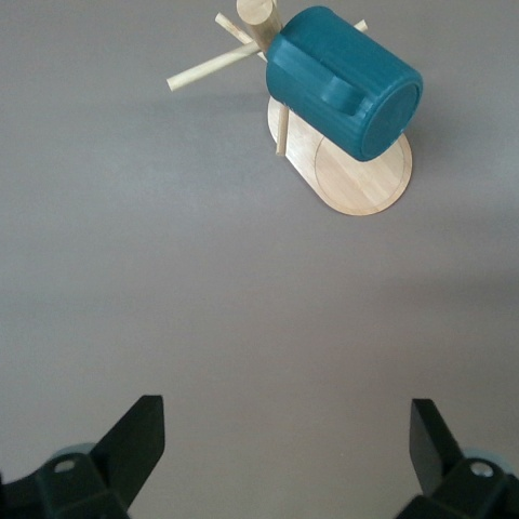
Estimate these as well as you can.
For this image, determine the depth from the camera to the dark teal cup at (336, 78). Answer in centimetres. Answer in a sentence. From the viewpoint of this photo, the dark teal cup at (336, 78) is 27.2 cm away.
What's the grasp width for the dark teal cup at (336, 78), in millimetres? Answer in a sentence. A grasp on the dark teal cup at (336, 78) requires a jaw opening of about 72 mm.
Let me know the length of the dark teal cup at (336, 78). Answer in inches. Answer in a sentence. The longest visible dimension of the dark teal cup at (336, 78) is 4.7 in.
